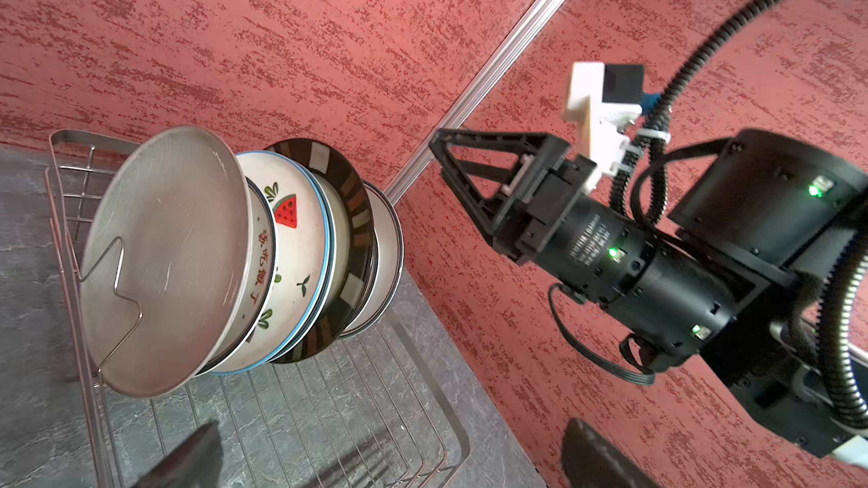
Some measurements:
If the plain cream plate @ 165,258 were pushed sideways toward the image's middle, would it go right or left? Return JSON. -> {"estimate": "right"}
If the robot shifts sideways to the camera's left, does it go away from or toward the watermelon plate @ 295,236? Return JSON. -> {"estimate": "toward"}
